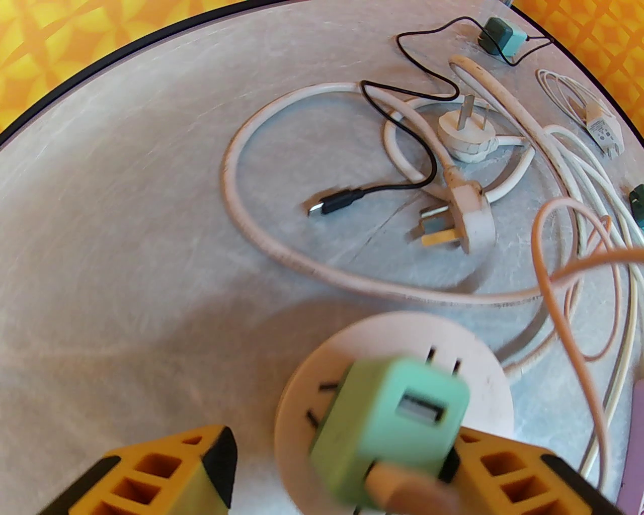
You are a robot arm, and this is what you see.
For this image, determine the depth of the round pink socket located at (473,362). (Unit: cm) Just the number. 12.3
Compute the norm of the vector from the black USB lead located at (337,201) to the mint-green cube plug located at (392,417). (Unit: cm) Just the number. 11.6
How much distance separates the camera from the mint-green cube plug located at (392,417)? (Unit: cm) Just the number. 6.9
Estimate depth: the surface at (118,443). (Unit: cm) Just the number. 11.9
From the viewpoint of this shot, is the black USB lead located at (337,201) under 30 centimetres away? yes
So how far away from us is the surface at (342,193) in this picture? (Unit: cm) Just the number. 16.5
Is it more than 40 centimetres from the camera to the surface at (177,44)? no
Which is farther away in this picture, the surface at (109,473) or the surface at (72,145)? surface at (72,145)
